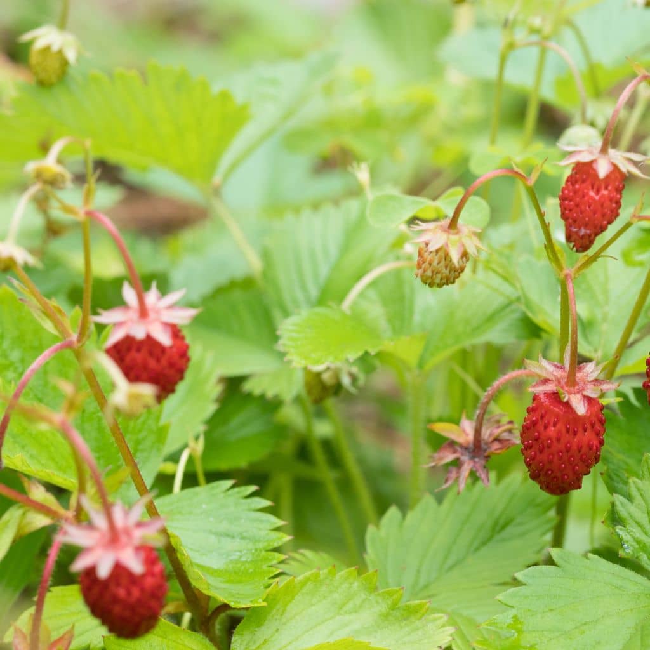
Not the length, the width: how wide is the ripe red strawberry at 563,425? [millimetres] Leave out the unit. 10
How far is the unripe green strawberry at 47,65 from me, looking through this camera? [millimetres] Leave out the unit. 227
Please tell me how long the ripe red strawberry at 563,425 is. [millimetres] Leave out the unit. 18
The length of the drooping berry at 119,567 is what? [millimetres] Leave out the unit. 16
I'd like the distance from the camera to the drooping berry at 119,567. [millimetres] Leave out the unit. 141
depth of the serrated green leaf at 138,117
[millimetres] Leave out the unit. 230
